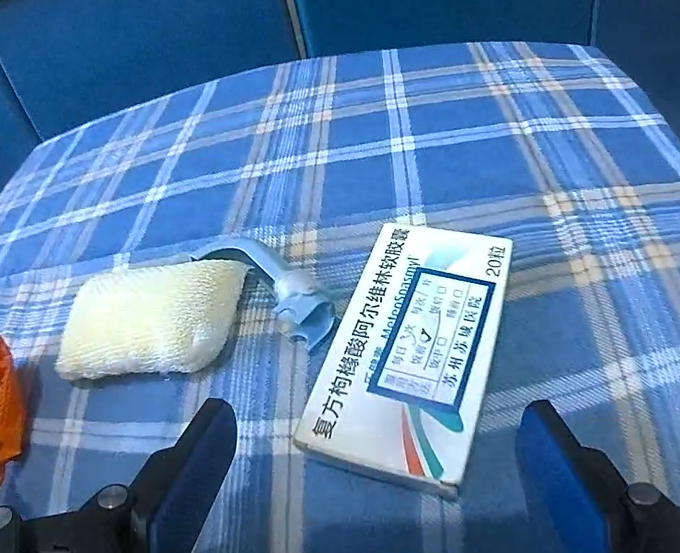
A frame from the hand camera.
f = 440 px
Prompt: What's the range from the camera to the flat white medicine box at (413,352) (centimeters)? Tell me briefly.
Response: 13.0 centimetres, roughly.

Prompt: Depth to the surface at (435,511), please. (Unit: centimeters) Answer in a sentence.
Response: Its depth is about 11.5 centimetres.

Prompt: Tell me how far into the scene the surface at (82,39) sits, measured from the camera. (Unit: centimeters) Answer in a sentence.
Response: The surface at (82,39) sits about 41.8 centimetres away.

Prompt: Find the distance between the surface at (283,422) and the camera. (Unit: centimeters) Answer in a sentence.
Response: The depth is 14.6 centimetres.

Prompt: So how far away from us is the surface at (497,276) in this picture (centimeters)? Tell me briefly.
Response: Close to 14.0 centimetres.

Prompt: how far is it the flat white medicine box at (413,352) to the surface at (21,369)
(Unit: centimeters) Answer in a sentence.
Response: I'd say 20.8 centimetres.

Prompt: Depth ordering question: the surface at (102,420) in front of the surface at (21,369) relative to the camera? Yes or no?
Response: Yes

Prompt: Tell me how far into the scene the surface at (501,518) sits, measured from the camera. (Unit: centimeters) Tell me briefly.
Response: About 10.9 centimetres from the camera.

